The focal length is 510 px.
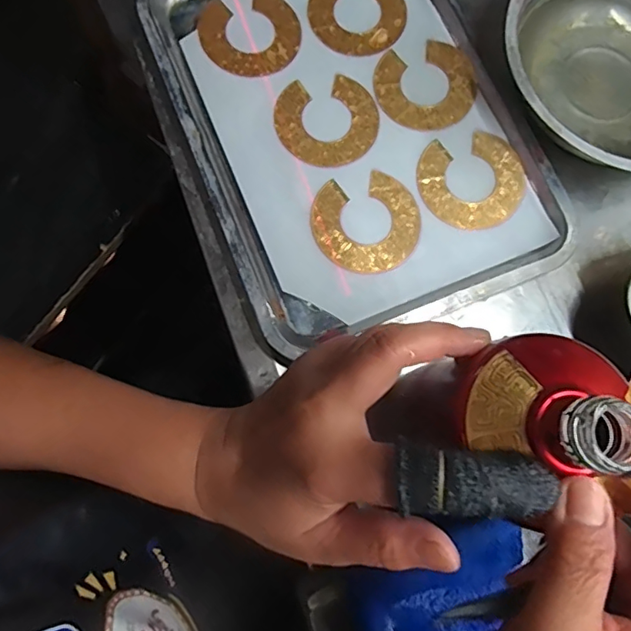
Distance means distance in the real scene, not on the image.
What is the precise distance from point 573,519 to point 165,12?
0.446 m

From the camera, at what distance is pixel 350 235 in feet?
1.297

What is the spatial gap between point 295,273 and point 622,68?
33.4 cm

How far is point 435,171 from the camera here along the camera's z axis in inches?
16.12

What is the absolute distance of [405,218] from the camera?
40.1 cm

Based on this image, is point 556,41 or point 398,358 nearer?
point 398,358

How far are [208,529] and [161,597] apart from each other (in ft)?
0.242

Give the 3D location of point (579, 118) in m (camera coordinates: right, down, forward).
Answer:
(0.223, -0.167, 0.428)

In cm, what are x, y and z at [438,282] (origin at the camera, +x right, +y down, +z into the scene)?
(9.3, -2.6, 39.1)

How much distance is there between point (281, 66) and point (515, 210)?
22.6 cm

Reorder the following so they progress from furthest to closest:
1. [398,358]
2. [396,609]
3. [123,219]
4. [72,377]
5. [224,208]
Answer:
[123,219] → [224,208] → [396,609] → [72,377] → [398,358]

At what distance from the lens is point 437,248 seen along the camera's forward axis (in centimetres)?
39.7

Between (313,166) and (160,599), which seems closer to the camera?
(160,599)

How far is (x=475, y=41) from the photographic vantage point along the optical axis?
42.4 centimetres

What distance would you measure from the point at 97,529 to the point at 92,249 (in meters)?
0.325

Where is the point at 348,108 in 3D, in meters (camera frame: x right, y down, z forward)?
(0.027, -0.173, 0.418)

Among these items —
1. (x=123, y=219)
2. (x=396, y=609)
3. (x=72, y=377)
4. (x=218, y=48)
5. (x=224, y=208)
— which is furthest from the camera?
(x=123, y=219)

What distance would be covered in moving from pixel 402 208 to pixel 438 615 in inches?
10.95

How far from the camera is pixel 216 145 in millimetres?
390

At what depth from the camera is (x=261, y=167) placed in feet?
1.302

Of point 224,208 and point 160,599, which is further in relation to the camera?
point 224,208

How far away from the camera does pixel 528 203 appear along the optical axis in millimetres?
405

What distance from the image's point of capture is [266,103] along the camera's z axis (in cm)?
41.2
